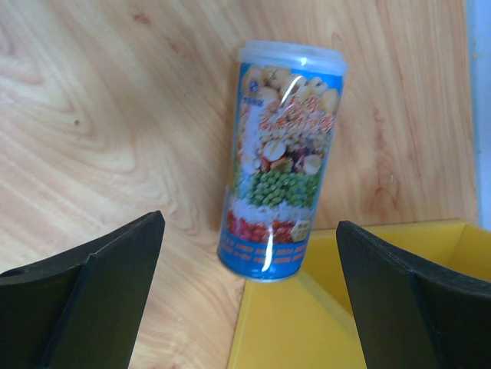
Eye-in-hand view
(1) How far forward along the gripper's pointing direction does the can at (290, 82) sit relative to the gripper's fingertips? Use centimetres. Leave out the unit.
Solution: 6
(2) Left or right: where is the can at (290, 82) relative to the jaws?
Solution: right
